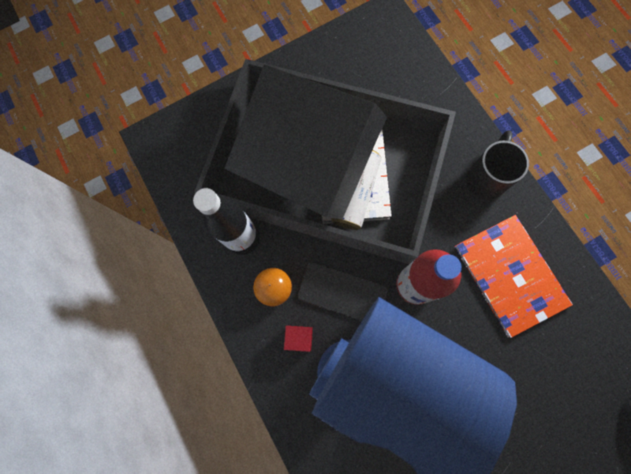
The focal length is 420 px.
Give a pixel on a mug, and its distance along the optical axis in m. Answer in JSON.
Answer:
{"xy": [500, 166], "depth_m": 0.761}

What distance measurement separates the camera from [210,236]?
2.511 ft

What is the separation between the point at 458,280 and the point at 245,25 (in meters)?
1.762

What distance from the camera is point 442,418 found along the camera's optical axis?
0.212 m

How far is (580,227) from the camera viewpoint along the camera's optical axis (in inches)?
65.30

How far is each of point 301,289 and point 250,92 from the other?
38.6 cm

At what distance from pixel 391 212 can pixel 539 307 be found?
0.289 metres

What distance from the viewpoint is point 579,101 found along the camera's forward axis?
1773 millimetres

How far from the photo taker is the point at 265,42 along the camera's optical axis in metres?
1.897

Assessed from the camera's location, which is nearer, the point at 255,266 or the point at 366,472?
the point at 366,472

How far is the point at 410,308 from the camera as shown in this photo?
2.372 feet

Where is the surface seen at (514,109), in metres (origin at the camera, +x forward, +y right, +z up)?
(1.777, 0.836, 0.535)

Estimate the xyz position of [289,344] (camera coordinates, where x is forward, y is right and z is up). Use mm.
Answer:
(676, -42, -171)

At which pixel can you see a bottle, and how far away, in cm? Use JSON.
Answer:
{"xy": [429, 277], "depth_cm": 55.5}

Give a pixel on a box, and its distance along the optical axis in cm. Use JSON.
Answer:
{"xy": [305, 141], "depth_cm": 63.3}

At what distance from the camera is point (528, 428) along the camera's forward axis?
0.675 m

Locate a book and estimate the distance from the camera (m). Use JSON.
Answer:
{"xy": [513, 276], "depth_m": 0.715}

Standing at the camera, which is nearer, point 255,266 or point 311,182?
point 311,182

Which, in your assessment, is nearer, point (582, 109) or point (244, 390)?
point (244, 390)

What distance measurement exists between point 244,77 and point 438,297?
50.3cm

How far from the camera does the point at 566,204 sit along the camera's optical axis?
168.1 centimetres
